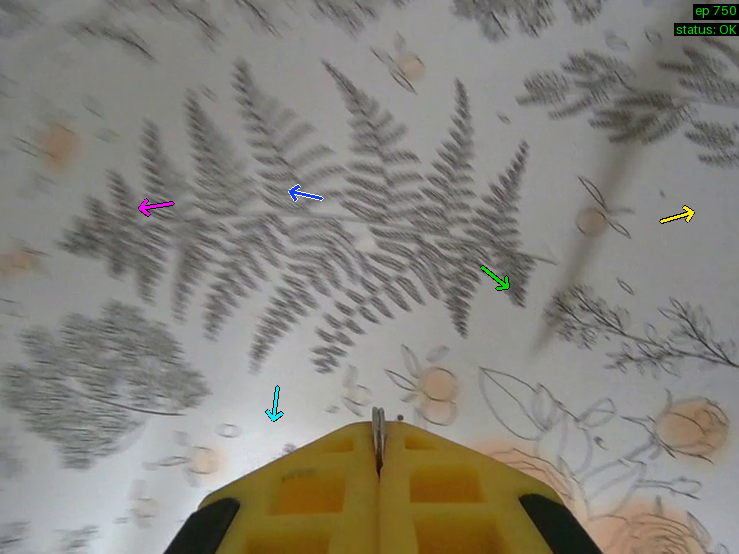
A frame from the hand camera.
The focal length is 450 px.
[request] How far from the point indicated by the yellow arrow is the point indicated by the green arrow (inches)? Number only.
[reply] 2.3
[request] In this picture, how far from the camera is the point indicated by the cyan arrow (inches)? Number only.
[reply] 5.7
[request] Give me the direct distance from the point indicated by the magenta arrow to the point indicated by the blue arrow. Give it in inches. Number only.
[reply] 2.1
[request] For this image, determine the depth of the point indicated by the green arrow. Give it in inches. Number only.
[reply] 5.4
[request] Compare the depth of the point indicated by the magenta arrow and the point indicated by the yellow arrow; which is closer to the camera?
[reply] point indicated by the yellow arrow
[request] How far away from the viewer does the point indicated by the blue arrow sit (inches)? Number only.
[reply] 5.7
